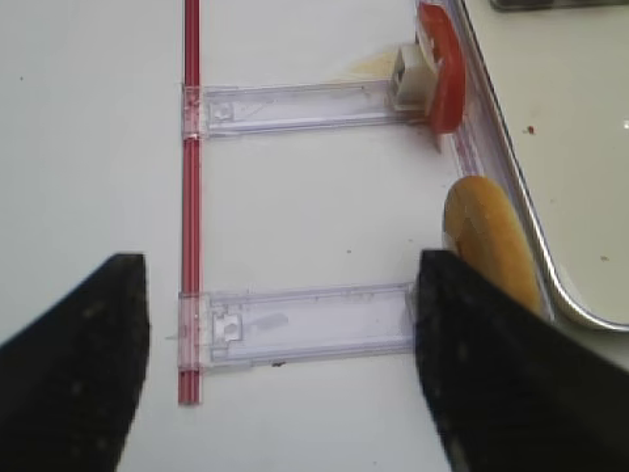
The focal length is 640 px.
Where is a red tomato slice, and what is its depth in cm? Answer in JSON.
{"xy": [448, 102], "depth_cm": 35.7}
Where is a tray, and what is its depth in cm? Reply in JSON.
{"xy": [594, 85], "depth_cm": 41.6}
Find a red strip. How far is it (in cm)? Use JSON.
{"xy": [191, 172], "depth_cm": 38.5}
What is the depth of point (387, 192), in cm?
37.6
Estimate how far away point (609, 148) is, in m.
0.389
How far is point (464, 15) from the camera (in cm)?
42.6
